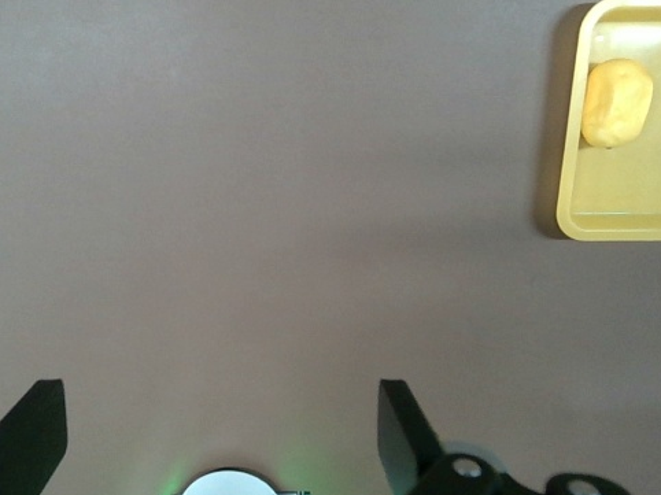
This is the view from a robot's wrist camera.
[request] How much length does the potato at 619,84 have?
[reply] roughly 91 mm
